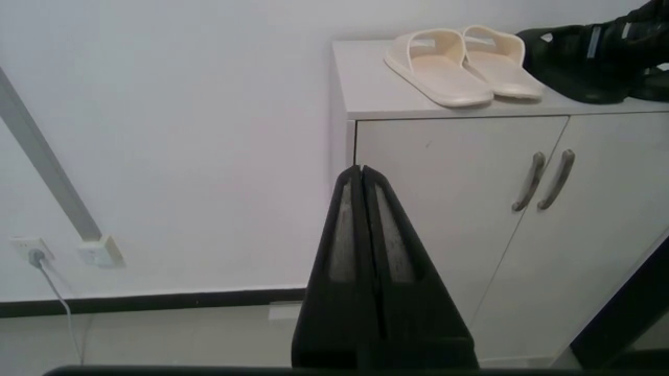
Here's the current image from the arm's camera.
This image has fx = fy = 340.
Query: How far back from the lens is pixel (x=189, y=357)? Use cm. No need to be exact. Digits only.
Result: 82
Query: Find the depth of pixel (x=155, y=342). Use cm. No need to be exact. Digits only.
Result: 85
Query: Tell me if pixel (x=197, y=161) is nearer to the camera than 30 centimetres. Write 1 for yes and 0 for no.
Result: 0
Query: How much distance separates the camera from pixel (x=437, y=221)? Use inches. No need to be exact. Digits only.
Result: 17
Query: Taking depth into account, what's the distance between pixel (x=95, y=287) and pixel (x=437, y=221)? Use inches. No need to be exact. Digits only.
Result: 34
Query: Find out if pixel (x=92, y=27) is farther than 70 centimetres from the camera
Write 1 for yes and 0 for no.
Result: 0
